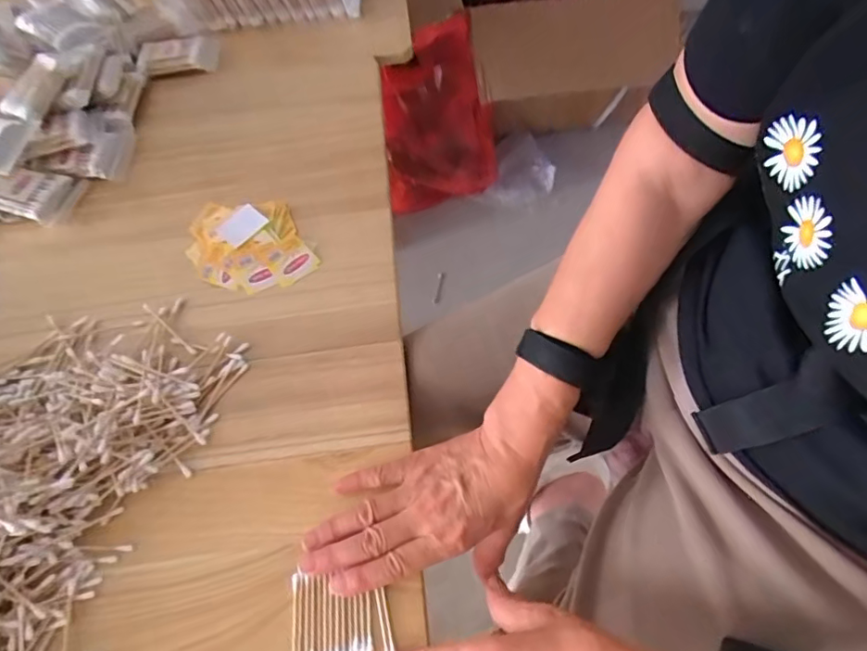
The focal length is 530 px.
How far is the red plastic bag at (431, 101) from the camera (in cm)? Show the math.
Edges: (418, 29), (451, 198)
Actual span ≈ 35.0 cm
Span in the image = sqrt((451 - 418)^2 + (198 - 29)^2) = 172 px
Distance from the camera = focal length * actual span / span in the image = 530 * 35.0 / 172 = 107.8 cm
